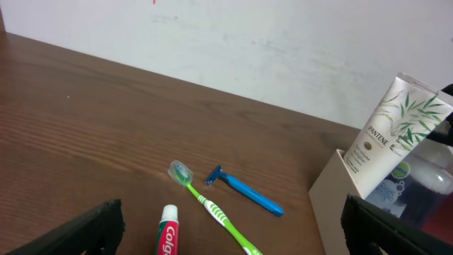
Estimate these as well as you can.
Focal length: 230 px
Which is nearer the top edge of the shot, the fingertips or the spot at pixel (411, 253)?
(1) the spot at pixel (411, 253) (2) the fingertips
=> 2
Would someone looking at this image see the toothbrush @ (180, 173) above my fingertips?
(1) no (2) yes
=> 2
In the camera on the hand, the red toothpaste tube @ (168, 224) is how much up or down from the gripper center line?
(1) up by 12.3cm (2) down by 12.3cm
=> 2
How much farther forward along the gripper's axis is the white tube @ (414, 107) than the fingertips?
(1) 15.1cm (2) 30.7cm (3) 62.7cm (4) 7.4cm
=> 1
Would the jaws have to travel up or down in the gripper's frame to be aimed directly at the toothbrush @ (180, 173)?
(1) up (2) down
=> 2
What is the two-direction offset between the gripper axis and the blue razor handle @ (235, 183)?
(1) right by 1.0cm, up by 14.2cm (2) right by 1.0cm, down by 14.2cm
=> 2
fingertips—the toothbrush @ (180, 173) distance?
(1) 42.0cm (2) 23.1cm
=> 2
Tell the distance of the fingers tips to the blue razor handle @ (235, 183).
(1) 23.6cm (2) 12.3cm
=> 1
